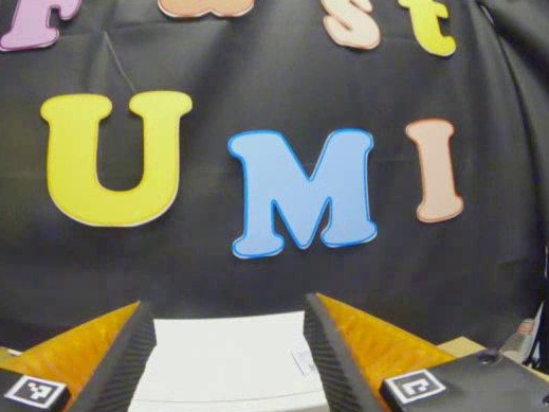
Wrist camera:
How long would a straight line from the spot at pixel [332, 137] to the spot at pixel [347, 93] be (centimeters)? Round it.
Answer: Estimated: 15 centimeters.
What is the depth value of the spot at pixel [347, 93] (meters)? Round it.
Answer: The camera is 0.80 meters from the spot at pixel [347, 93].
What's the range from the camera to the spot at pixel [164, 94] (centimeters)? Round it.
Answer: Roughly 68 centimeters.
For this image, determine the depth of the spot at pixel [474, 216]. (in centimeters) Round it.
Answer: Looks like 87 centimeters.
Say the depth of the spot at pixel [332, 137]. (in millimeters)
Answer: About 778 millimeters.
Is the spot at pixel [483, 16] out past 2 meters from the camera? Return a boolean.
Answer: False
